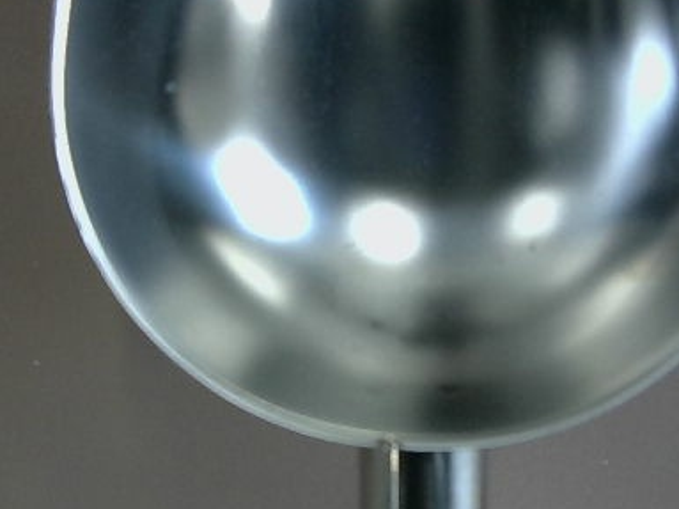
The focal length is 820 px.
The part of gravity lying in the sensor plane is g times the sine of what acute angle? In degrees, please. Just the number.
15
